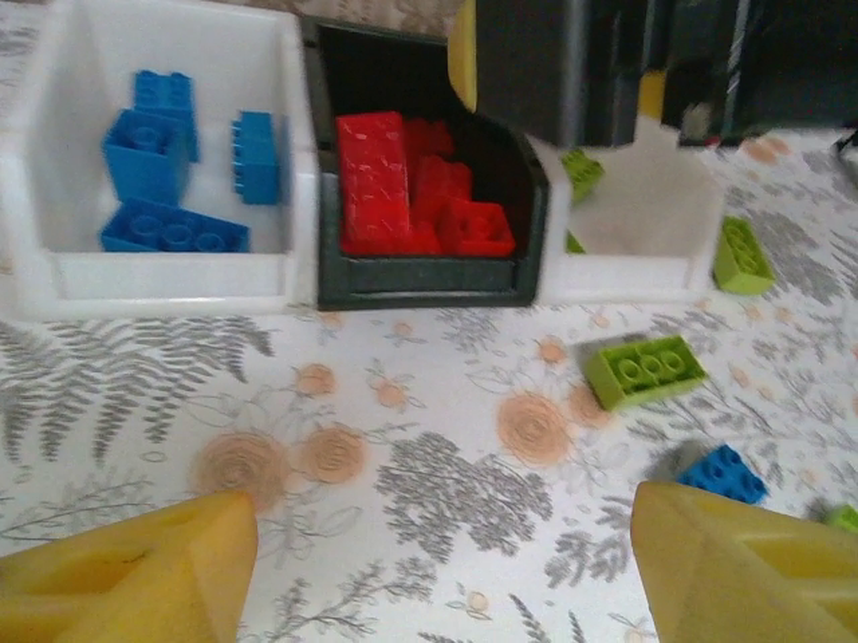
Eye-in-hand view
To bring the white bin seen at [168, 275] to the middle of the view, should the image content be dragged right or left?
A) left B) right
B
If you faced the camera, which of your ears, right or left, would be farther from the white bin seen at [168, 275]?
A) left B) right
A
